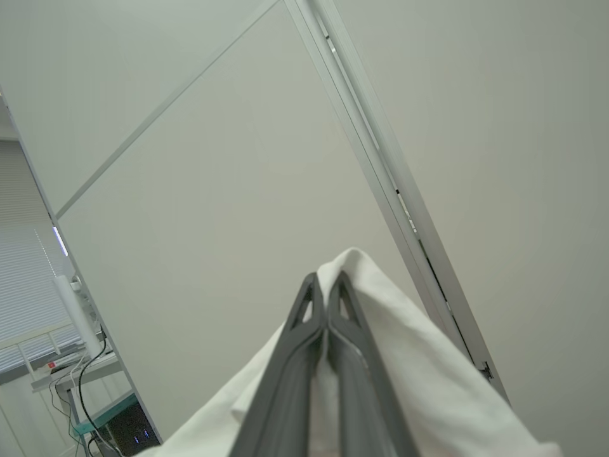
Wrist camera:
How far into the scene is the surface at (608, 288), counting from the camera? Measure in mm.
~411 millimeters
Which is closer to where the photo was taken from, the surface at (139, 284) or the surface at (509, 102)?
the surface at (509, 102)
Which of the surface at (187, 67) or the surface at (90, 141) is the shorter distance from the camera?
the surface at (187, 67)
Depth estimate for the surface at (233, 140), please. Measure in mm.
~655 millimeters
Are the camera and the surface at (104, 201) separated by more than 500 millimeters? (yes/no)
yes
